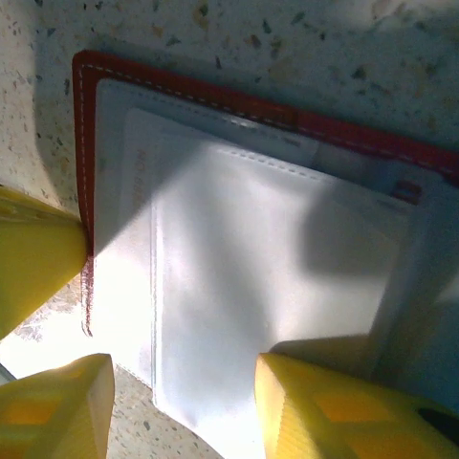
the credit cards at pixel [254, 268] from gripper fingertips ... 3.2 cm
